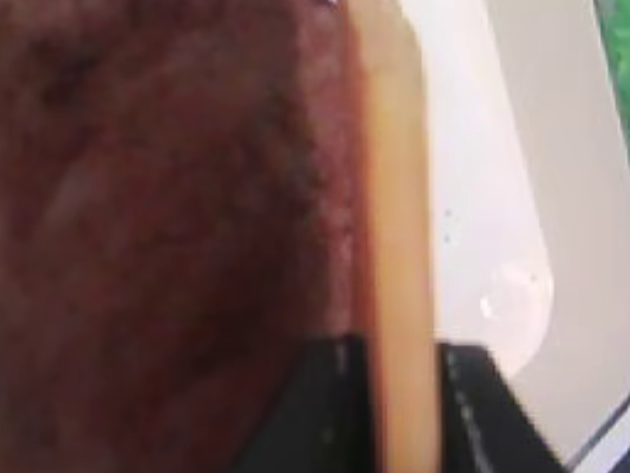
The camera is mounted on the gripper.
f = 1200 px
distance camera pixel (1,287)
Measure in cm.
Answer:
14.2 cm.
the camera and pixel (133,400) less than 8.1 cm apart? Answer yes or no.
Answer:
No.
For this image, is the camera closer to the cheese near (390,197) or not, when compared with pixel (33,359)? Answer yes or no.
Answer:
Yes.
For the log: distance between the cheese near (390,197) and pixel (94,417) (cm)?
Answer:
6.8 cm.
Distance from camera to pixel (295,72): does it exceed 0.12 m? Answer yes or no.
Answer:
Yes.
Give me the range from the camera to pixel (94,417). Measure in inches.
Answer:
6.0 in.
